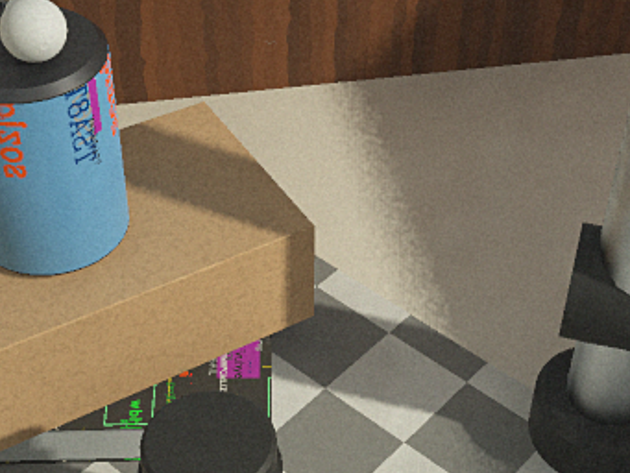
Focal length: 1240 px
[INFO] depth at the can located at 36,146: 54.2 cm.
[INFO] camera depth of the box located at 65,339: 58.3 cm.
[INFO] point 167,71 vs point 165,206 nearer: Point 165,206.
